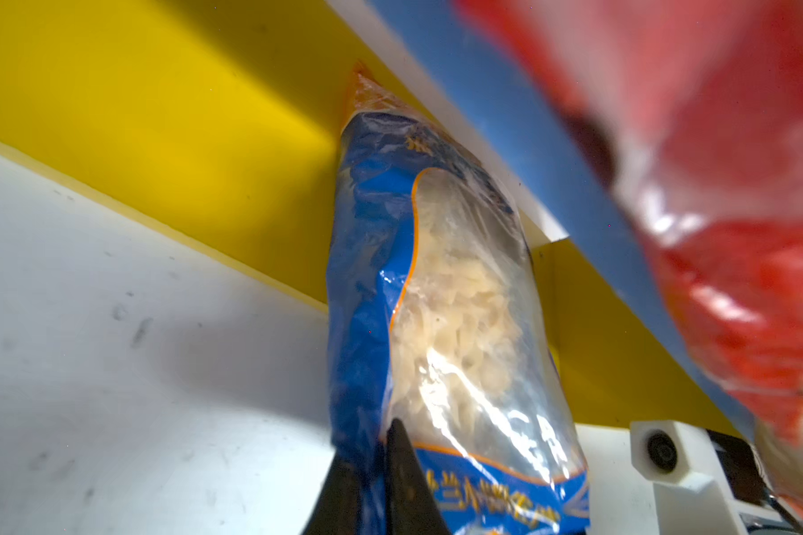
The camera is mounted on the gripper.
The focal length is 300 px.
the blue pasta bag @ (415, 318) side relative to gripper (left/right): right
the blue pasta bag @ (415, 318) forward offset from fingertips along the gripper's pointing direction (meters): 0.03
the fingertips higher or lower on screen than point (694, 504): higher
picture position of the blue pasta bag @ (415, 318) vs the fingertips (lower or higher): higher
